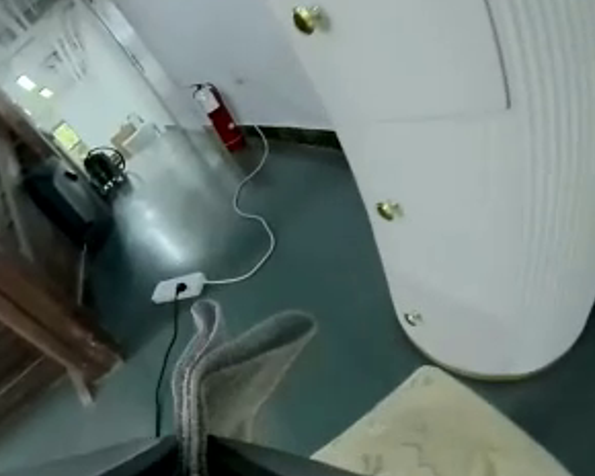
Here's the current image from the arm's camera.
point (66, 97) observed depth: 9.6 ft.
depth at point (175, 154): 8.1 ft.
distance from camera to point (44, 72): 8.7 ft.
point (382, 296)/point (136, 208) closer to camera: Point (382, 296).
